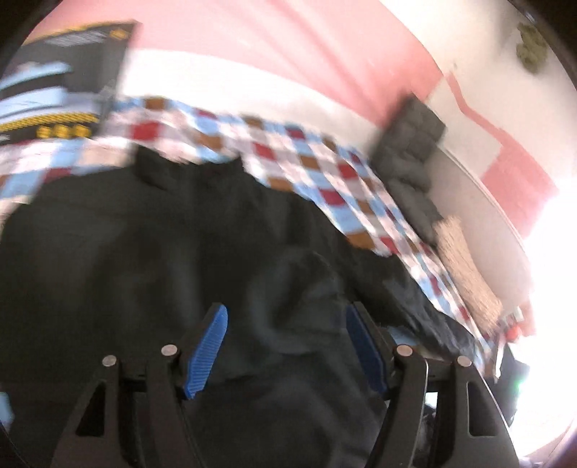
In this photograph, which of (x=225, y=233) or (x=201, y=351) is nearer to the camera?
(x=201, y=351)

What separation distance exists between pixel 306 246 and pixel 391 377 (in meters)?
0.266

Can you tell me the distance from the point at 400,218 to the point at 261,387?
742mm

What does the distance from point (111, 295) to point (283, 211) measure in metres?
0.262

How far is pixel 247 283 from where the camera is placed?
220 millimetres

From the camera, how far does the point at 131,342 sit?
14.4 cm

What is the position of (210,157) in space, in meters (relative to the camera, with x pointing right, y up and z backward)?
(-0.151, 0.183, -0.404)

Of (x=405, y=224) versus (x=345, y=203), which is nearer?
(x=345, y=203)

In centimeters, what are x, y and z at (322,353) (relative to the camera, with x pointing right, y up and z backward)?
(4.1, -11.8, -22.6)

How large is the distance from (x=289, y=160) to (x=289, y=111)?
0.710ft

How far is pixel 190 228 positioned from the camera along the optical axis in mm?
248

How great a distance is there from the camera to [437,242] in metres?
0.718

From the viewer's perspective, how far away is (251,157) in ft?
1.570

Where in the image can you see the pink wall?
(289, 54)

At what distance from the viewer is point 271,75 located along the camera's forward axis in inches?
19.59

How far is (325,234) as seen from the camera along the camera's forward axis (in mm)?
351

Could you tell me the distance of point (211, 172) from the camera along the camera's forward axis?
0.983 feet

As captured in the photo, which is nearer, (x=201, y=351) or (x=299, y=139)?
(x=201, y=351)
